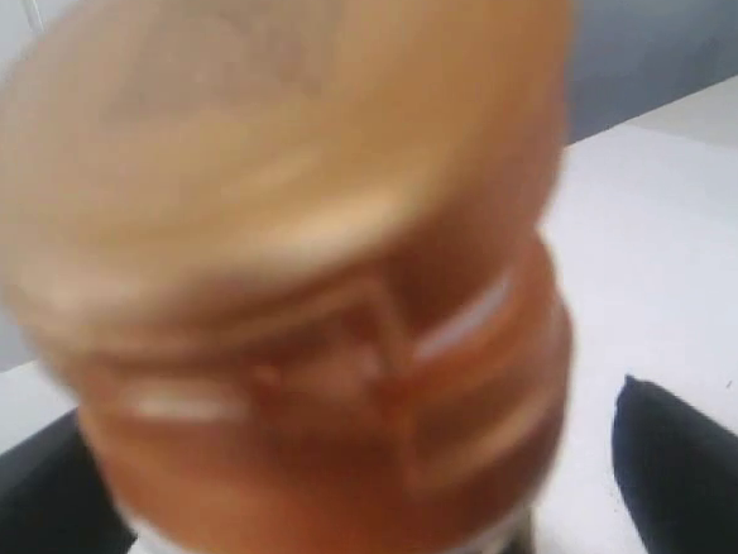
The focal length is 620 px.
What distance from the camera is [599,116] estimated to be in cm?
116.8

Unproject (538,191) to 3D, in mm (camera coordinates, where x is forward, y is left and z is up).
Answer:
(642, -177, 89)

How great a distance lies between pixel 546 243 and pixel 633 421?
1.492 ft

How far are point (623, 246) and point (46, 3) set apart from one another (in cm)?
63.2

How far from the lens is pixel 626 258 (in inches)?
20.10

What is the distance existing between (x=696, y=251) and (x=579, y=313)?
0.440 ft

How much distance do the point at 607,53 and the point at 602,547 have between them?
1032mm

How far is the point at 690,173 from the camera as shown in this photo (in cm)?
63.7

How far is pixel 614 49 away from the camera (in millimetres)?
1125

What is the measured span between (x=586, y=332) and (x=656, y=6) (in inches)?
38.24

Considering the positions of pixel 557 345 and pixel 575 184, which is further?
pixel 575 184

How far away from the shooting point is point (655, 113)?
81.6 cm

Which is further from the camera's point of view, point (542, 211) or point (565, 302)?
point (542, 211)

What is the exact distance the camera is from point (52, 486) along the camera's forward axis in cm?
8.6

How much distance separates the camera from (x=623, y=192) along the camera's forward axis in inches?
24.30

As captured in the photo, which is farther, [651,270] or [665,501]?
[651,270]

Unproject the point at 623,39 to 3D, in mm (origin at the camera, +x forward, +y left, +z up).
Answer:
(1128, -466, 434)

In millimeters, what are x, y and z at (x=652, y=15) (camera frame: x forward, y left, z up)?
(1147, -529, 487)

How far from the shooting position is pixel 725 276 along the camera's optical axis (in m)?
0.474

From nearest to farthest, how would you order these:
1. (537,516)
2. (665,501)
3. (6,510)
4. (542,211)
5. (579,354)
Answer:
1. (6,510)
2. (665,501)
3. (537,516)
4. (579,354)
5. (542,211)

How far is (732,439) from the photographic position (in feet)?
0.306

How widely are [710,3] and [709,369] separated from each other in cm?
113.8

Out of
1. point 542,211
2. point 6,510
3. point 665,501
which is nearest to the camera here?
point 6,510
